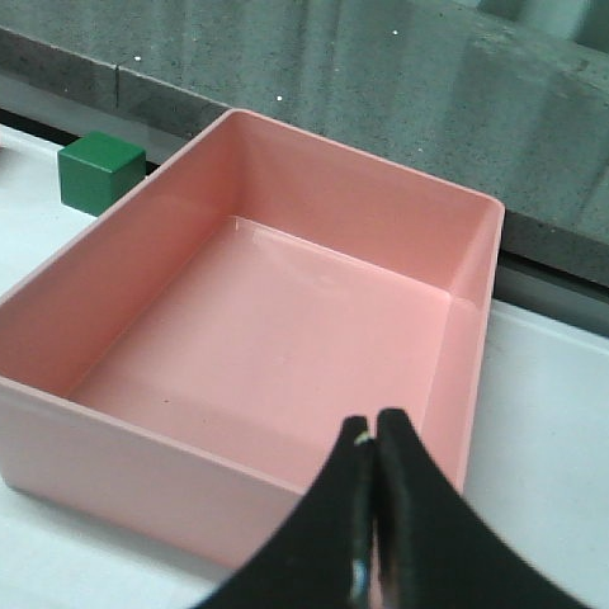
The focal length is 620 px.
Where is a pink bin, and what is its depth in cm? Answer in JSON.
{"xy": [291, 282], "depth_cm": 51.8}
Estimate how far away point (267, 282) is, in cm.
51.0
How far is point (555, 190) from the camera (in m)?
0.572
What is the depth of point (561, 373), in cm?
52.6
